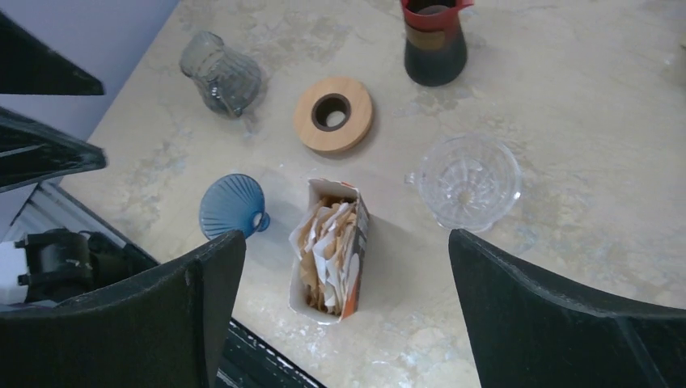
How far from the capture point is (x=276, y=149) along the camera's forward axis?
0.55m

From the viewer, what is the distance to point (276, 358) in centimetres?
46.2

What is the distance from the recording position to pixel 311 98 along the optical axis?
1.721 feet

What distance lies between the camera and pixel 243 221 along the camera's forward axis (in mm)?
455

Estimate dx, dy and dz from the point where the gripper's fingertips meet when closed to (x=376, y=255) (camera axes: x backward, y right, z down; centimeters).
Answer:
(-31.4, 3.7, 5.9)

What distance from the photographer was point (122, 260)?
544 mm

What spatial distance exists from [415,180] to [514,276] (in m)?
0.39

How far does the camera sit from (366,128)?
49.3 cm

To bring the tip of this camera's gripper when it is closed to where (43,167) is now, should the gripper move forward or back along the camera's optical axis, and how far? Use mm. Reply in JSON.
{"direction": "forward", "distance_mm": 63}

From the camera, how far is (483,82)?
1.599 feet

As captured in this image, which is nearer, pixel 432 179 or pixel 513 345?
pixel 513 345

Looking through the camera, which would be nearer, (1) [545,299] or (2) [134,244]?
(1) [545,299]

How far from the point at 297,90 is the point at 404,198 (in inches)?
10.05

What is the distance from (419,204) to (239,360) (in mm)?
320

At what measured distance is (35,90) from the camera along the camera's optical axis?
27.2cm

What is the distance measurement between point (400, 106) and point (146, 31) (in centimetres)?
56.3

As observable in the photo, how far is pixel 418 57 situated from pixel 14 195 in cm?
75.1

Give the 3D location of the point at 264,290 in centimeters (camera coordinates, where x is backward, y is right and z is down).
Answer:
(-49.4, -12.0, 12.8)

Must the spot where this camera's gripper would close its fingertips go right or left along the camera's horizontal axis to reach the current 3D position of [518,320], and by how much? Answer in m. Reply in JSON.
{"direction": "right", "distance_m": 0.045}

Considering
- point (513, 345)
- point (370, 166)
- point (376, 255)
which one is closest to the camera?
point (513, 345)

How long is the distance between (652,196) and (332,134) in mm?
395

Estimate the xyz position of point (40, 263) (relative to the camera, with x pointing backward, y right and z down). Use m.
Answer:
(-0.422, -0.377, 0.077)

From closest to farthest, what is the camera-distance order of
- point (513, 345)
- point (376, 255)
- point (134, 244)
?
point (513, 345) < point (376, 255) < point (134, 244)

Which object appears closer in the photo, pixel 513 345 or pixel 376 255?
pixel 513 345

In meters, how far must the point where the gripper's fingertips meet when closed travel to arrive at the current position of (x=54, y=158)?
0.20

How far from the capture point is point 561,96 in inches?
17.87

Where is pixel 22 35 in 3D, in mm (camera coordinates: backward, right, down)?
(-248, -233, -117)
